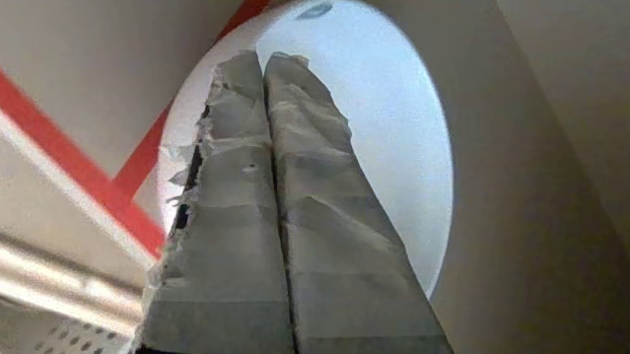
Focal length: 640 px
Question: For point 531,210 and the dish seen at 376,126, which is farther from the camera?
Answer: point 531,210

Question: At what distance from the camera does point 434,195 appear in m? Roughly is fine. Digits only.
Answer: 0.24

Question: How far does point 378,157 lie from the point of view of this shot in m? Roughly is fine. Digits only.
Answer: 0.24

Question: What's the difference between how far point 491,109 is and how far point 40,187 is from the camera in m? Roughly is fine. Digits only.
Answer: 0.12

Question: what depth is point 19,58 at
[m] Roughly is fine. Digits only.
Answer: 0.18

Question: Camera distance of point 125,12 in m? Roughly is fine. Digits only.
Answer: 0.21

